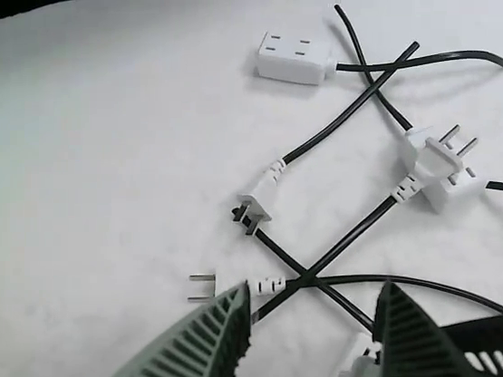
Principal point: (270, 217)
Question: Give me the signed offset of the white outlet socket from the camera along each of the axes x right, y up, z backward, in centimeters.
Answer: (1.6, 11.4, -29.2)

